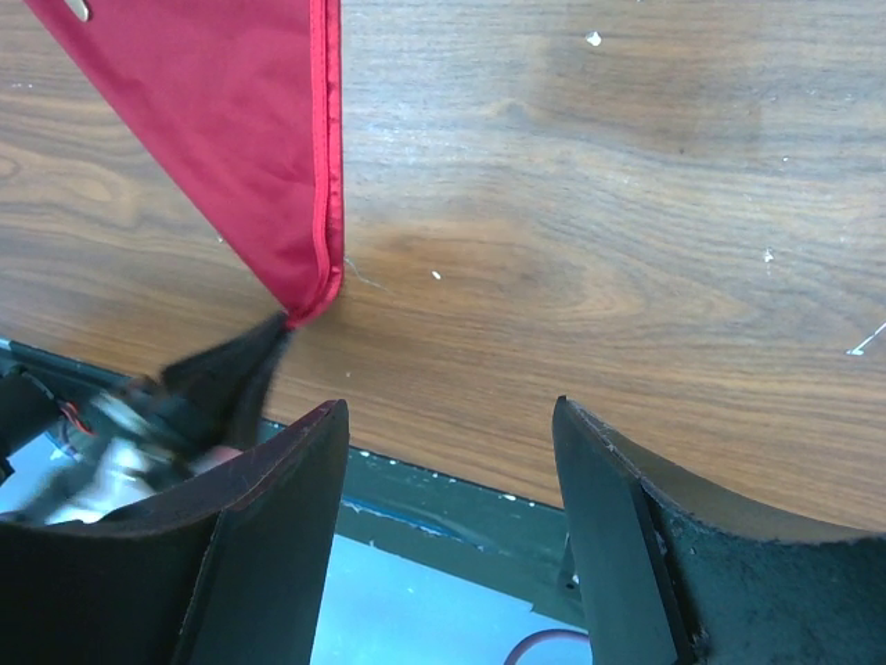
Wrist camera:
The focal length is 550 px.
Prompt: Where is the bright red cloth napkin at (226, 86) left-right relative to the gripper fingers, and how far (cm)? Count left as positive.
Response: 12.2

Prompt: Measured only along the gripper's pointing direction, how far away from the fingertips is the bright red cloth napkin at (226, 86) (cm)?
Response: 20.9

